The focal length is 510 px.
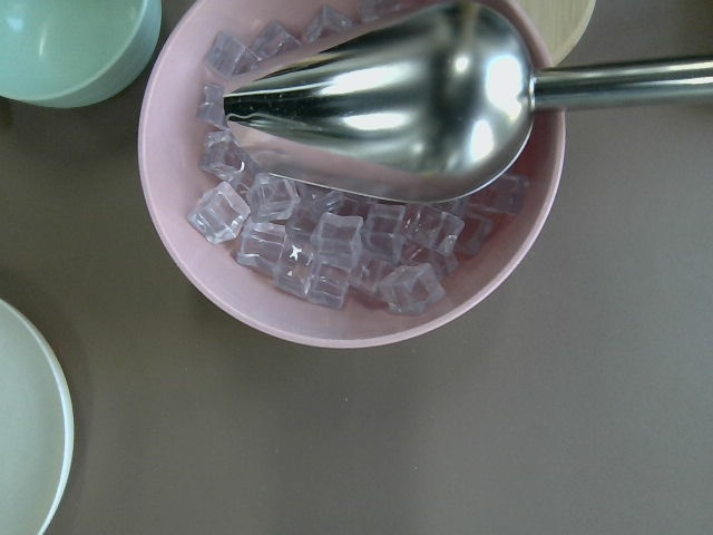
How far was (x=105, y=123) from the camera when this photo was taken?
0.360 meters

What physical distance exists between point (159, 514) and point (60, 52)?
1.053 feet

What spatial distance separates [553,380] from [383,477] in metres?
0.119

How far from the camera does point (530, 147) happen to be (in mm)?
250

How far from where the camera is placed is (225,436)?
331 millimetres

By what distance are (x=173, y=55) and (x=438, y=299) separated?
0.185m

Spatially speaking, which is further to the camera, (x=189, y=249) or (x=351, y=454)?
(x=351, y=454)

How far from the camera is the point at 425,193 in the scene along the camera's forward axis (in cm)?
24.8

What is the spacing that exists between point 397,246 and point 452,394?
10.6 cm

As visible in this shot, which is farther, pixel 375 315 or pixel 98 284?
pixel 98 284

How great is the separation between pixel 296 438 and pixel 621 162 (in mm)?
266

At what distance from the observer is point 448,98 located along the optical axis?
0.721ft

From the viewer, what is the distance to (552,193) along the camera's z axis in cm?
23.2

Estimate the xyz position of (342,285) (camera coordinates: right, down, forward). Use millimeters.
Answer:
(-8, 11, 284)

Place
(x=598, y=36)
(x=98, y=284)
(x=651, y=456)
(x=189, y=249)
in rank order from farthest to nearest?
(x=98, y=284) → (x=598, y=36) → (x=651, y=456) → (x=189, y=249)

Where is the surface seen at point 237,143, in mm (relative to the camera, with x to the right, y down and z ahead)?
(-67, -69, 288)

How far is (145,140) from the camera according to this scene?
0.871ft

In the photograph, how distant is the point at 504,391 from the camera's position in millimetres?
314

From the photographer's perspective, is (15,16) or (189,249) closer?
(189,249)

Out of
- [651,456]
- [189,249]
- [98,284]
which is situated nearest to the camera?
[189,249]

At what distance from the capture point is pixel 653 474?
30.1cm

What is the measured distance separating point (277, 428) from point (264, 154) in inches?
6.80

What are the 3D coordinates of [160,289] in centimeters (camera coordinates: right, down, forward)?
(-13.2, 1.6, 34.5)
